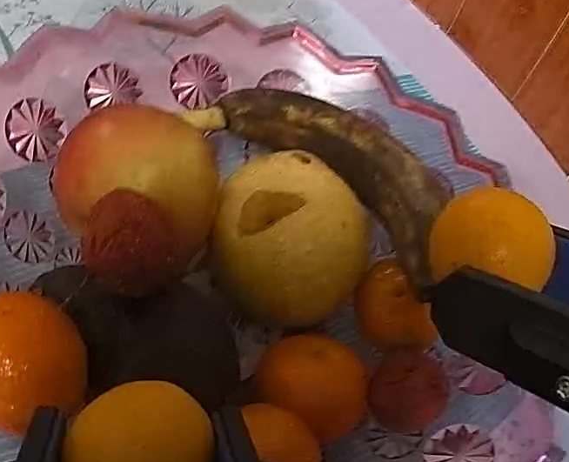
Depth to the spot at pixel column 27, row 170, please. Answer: 8.1 in.
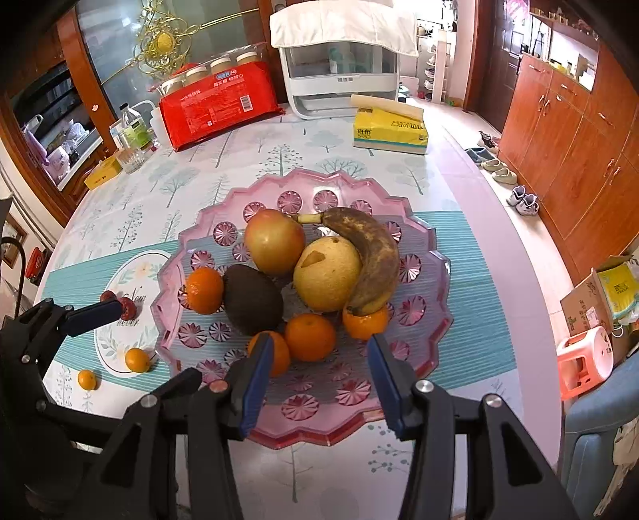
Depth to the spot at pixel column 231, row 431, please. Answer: 2.4 in.
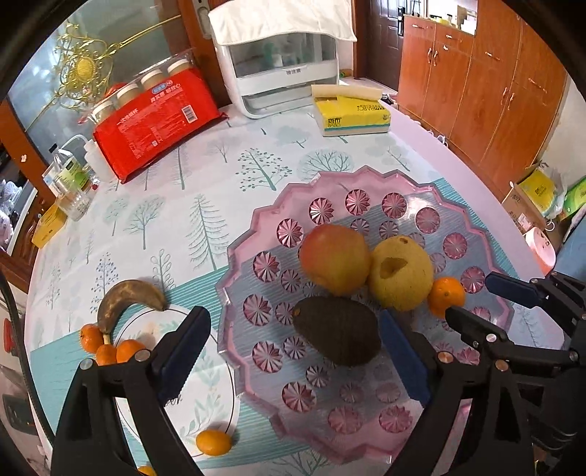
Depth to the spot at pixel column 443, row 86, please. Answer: 42.5 in.
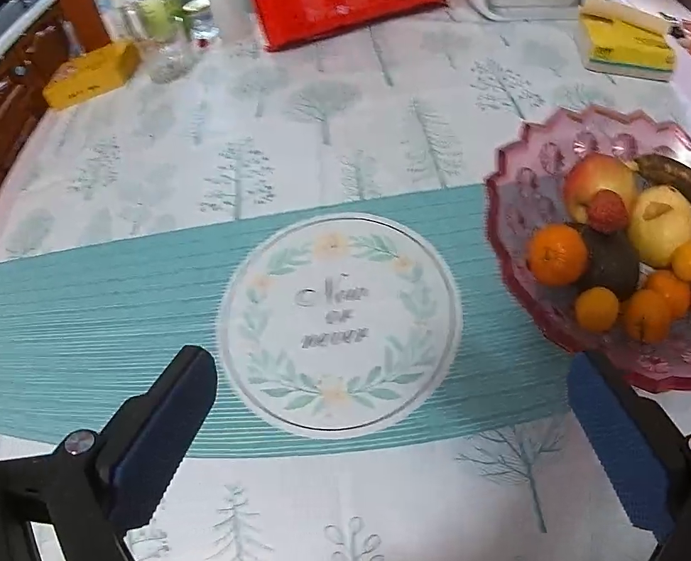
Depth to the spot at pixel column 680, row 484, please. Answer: 2.2 in.
